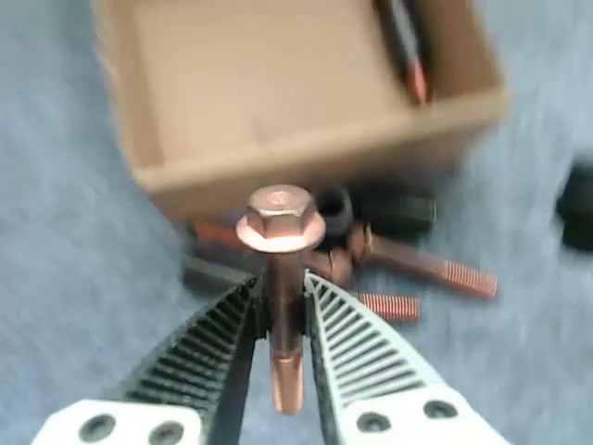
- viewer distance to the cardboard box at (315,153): 162 mm
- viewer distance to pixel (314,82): 222 mm
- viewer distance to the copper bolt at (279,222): 96 mm
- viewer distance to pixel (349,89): 222 mm
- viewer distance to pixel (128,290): 193 mm
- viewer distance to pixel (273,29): 228 mm
